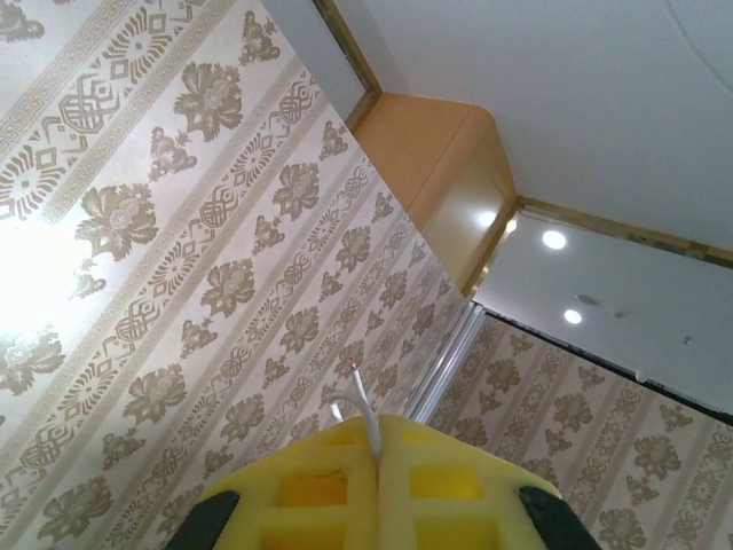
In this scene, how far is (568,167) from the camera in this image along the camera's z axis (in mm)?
2084

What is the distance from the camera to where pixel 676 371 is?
6.842 feet

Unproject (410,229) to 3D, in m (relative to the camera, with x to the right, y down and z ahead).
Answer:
(0.064, -0.073, 0.708)

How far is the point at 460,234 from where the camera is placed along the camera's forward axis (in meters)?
2.31

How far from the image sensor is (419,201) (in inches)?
77.56

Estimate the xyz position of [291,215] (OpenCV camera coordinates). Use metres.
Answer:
(-0.092, -0.070, 0.520)

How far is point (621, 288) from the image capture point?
91.07 inches

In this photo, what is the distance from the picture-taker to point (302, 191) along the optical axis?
20.49 inches

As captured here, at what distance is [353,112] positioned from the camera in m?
2.35

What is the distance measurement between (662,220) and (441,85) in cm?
121.0

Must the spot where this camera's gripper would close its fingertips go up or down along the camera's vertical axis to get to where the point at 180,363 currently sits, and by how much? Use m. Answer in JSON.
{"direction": "down", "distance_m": 0.061}

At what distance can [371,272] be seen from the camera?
2.209 feet

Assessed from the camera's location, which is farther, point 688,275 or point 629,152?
point 688,275

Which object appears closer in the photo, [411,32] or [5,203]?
[5,203]

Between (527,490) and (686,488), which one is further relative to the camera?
(686,488)

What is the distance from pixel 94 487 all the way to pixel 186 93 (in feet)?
1.32

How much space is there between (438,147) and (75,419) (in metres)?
1.87

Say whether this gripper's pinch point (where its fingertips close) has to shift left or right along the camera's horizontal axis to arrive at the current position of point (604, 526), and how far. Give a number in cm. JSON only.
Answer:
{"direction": "right", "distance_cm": 38.2}

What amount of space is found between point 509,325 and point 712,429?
14.62 inches

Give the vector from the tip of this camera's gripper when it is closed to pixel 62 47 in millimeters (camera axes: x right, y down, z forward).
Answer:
(-219, -195, 218)

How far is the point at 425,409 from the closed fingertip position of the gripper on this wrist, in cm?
86.6

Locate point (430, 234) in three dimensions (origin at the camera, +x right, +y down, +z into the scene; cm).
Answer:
(27.8, -19.3, 208.8)

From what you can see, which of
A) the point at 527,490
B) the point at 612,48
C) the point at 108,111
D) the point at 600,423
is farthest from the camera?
the point at 612,48

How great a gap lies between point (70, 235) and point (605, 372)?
33.22 inches

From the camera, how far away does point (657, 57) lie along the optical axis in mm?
1294

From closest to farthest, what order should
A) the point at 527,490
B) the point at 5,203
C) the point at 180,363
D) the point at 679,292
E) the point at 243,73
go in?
the point at 527,490 → the point at 5,203 → the point at 243,73 → the point at 180,363 → the point at 679,292

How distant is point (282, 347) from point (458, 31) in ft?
4.96
